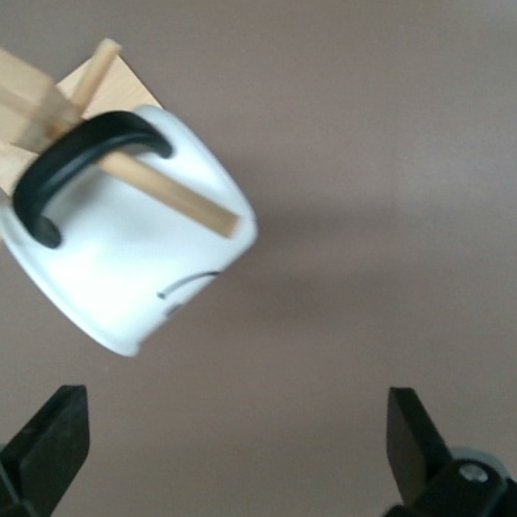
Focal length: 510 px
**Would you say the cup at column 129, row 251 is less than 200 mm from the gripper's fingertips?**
yep

